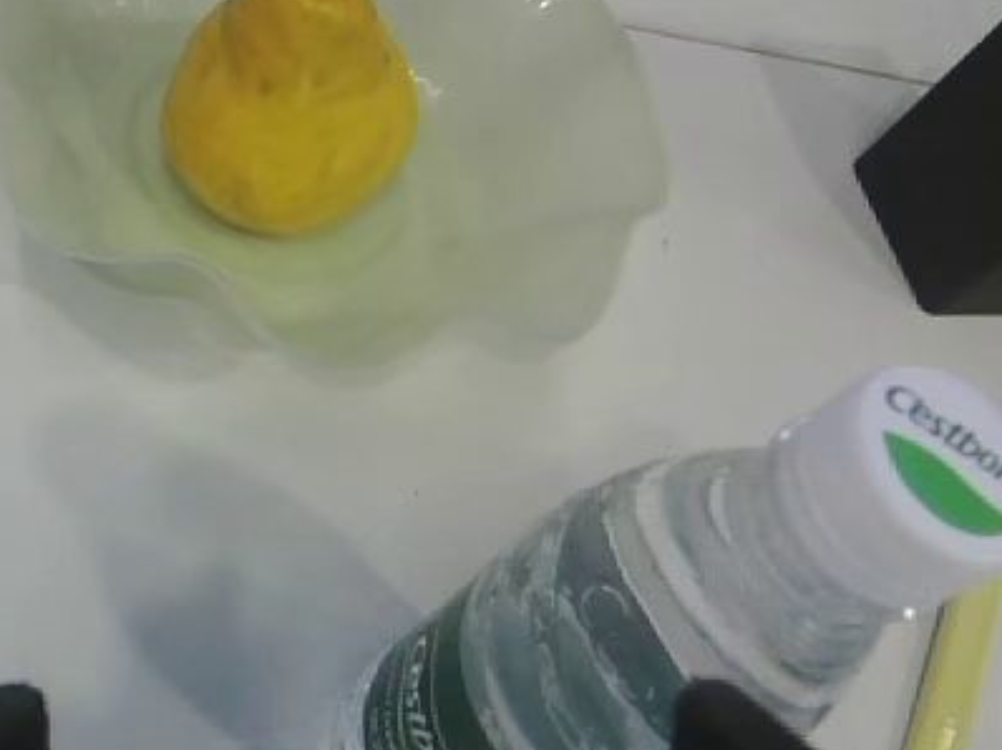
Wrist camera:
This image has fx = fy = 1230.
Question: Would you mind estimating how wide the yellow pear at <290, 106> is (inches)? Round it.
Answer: Roughly 3 inches.

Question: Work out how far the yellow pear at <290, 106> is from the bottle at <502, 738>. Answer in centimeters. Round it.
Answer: Roughly 18 centimeters.

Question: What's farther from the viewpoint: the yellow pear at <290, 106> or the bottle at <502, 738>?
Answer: The yellow pear.

